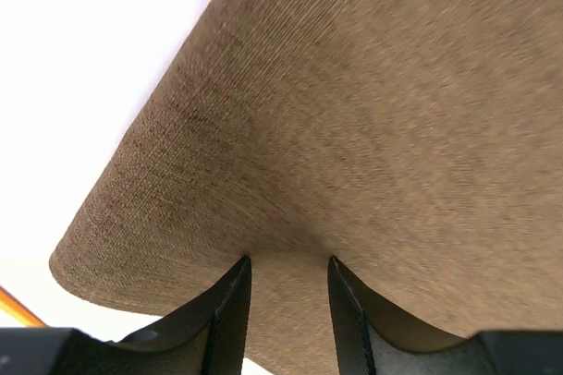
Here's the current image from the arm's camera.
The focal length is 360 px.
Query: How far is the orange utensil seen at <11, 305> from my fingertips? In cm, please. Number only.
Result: 15.2
